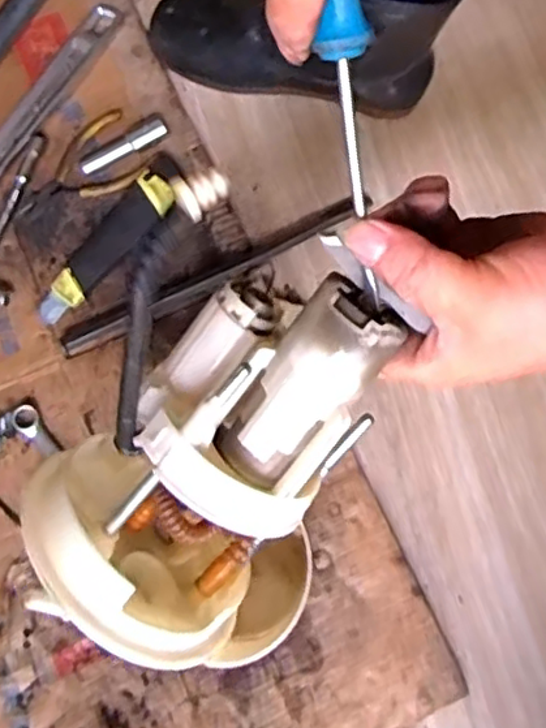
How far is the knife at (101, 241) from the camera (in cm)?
59.8
